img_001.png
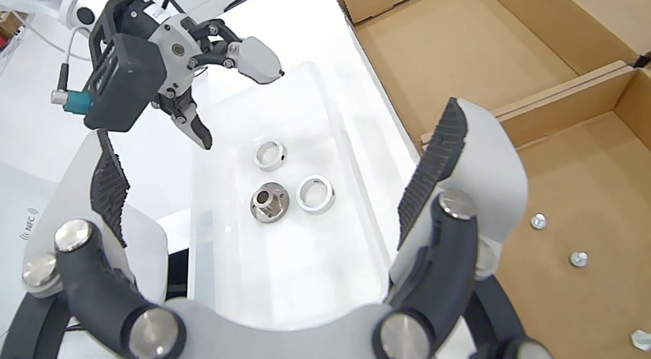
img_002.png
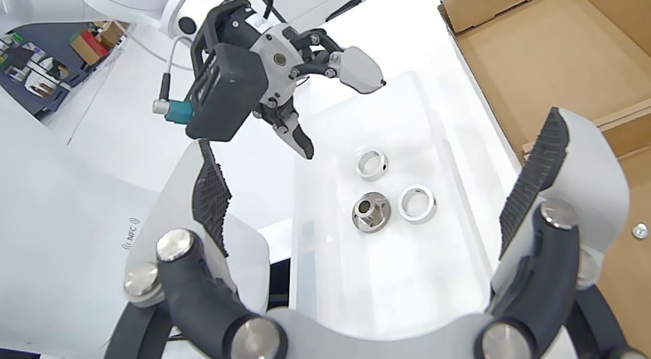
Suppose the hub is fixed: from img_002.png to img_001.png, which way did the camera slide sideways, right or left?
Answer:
right
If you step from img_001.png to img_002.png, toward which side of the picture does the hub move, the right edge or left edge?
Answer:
right edge
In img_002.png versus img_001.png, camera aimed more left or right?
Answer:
left
